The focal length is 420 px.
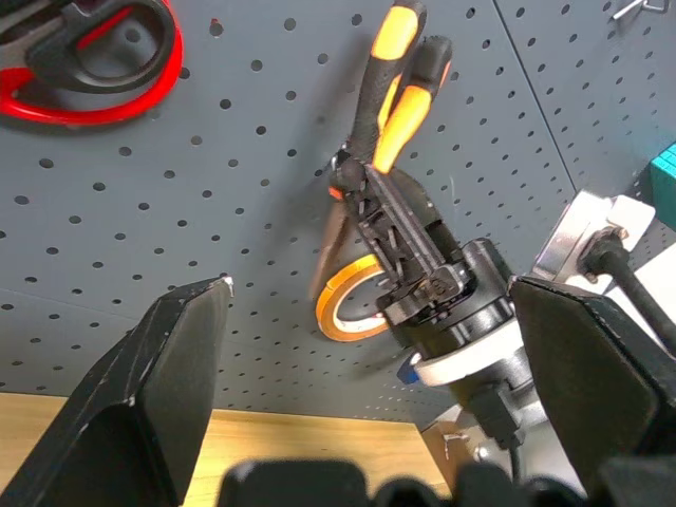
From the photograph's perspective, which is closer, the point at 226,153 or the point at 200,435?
the point at 200,435

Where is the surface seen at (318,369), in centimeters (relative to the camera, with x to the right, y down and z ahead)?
(-1.9, 11.3, 41.7)

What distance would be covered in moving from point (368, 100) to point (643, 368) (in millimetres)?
151

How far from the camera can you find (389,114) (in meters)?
0.220

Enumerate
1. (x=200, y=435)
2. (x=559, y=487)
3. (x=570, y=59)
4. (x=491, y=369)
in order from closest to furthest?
(x=559, y=487) < (x=200, y=435) < (x=491, y=369) < (x=570, y=59)

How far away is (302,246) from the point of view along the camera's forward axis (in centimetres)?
29.3

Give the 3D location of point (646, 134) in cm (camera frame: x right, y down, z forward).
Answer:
(27.8, -11.0, 36.8)

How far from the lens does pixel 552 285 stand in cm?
9.4

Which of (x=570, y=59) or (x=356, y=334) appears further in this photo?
(x=356, y=334)

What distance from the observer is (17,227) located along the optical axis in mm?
205

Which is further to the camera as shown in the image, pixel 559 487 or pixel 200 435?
pixel 200 435

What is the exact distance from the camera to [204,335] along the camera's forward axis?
86mm

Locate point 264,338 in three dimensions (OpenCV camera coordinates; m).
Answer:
(-0.061, 0.069, 0.348)

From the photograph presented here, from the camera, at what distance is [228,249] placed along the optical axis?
0.883 feet

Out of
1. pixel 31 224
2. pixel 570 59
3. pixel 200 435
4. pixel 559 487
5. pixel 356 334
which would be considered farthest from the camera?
pixel 356 334

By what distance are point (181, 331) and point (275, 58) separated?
0.165 meters

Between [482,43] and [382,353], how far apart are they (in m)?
0.311

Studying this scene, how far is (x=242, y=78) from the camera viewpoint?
19.9 cm

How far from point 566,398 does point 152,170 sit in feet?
0.673

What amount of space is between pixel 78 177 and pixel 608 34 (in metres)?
0.334

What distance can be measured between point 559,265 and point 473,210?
0.643 ft

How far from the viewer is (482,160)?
30.6cm

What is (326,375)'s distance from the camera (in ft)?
1.418
